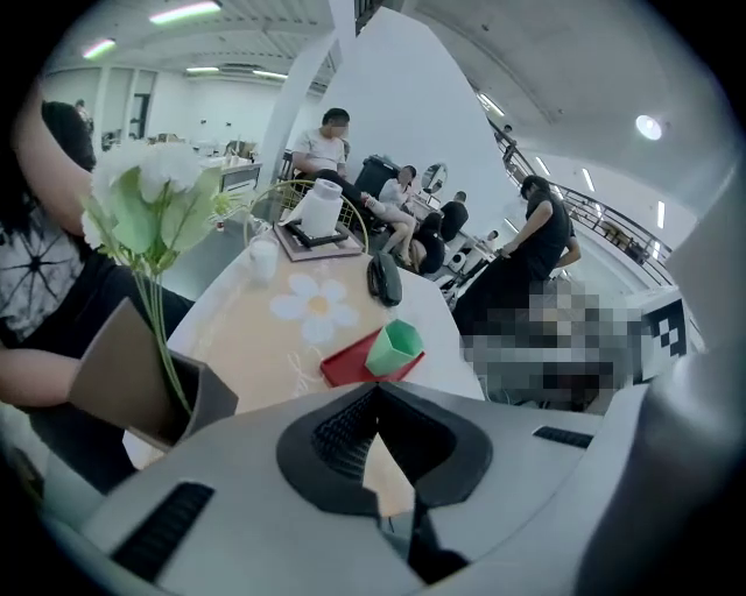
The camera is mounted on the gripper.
**Not the length, the width: how wide is the cup at pixel (398,354)?**
That'd be about 6 centimeters.

**From the camera, how far is the cup at pixel (398,354)?**
The depth is 24 centimeters.

